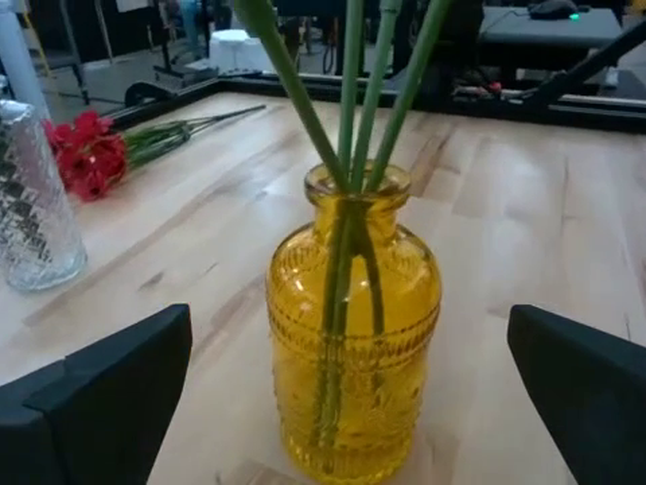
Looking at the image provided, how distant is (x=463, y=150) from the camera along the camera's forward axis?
1.669ft

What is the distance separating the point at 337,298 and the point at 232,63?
324.7 cm

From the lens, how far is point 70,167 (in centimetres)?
42.8

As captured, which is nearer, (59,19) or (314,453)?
(314,453)

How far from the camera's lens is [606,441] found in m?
0.077

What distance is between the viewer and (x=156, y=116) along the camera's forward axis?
2.062ft

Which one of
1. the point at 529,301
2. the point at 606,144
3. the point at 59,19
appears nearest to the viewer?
the point at 529,301

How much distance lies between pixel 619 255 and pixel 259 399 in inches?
11.09

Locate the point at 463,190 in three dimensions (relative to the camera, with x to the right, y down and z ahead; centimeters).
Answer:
(13.3, -4.9, 41.8)

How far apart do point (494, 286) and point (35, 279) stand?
31.1 cm

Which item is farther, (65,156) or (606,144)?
(606,144)

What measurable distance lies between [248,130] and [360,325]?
49.1 centimetres

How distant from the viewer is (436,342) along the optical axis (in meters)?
0.250

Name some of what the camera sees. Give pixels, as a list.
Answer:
- clear vase [15, 196]
- yellow glass vase [353, 352]

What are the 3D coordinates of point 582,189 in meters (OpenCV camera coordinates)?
(0.248, -0.051, 0.421)

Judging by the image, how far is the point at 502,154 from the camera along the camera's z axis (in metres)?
0.498

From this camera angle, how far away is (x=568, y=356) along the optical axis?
3.39 inches

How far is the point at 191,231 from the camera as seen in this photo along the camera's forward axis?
0.361 m
